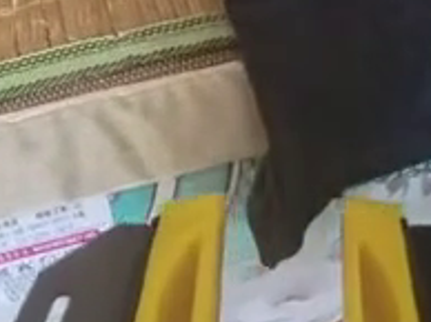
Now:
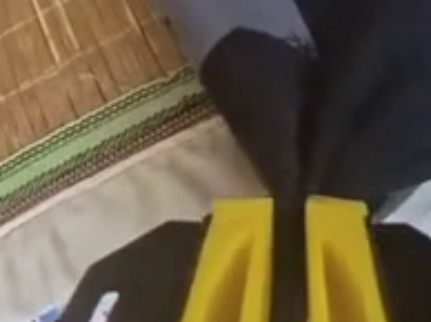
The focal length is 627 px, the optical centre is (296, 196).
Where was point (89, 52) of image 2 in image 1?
[47, 1]
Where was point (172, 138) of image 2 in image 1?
[107, 91]
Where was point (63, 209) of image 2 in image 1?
out of view
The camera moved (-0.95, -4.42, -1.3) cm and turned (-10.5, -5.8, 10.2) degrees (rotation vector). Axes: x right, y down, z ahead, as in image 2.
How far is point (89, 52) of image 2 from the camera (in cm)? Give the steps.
In image 1: (47, 1)
Lens distortion: too large to triangulate
Depth by eye ≈ 23.8 cm
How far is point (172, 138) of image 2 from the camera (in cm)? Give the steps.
In image 1: (107, 91)
Lens distortion: too large to triangulate
Depth by eye ≈ 22.4 cm
